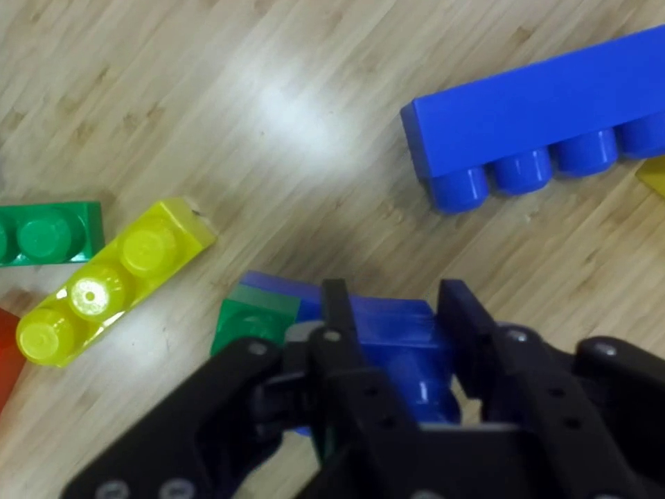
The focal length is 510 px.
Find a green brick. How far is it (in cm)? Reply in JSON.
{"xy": [26, 234], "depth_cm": 23.5}
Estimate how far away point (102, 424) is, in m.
0.291
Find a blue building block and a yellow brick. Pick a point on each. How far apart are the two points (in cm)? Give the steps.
Blue building block: pixel (546, 113), depth: about 23.2 cm
Yellow brick: pixel (168, 236), depth: about 21.9 cm
Offset across the image: about 17.9 cm
Depth offset = 23.2 - 21.9 = 1.3 cm
Straight-line distance = sqrt(offset across the image^2 + depth offset^2) = sqrt(17.9^2 + 1.3^2) = 17.9 cm
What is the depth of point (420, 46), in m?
0.260
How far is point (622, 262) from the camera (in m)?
0.273
